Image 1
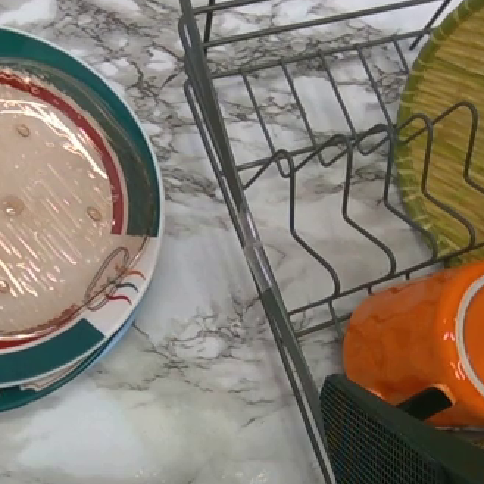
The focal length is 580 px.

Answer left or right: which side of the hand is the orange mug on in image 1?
right
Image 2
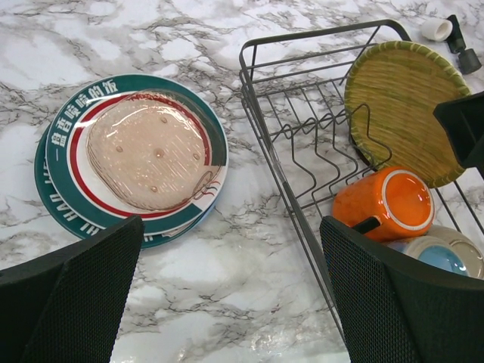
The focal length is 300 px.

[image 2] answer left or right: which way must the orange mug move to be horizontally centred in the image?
left
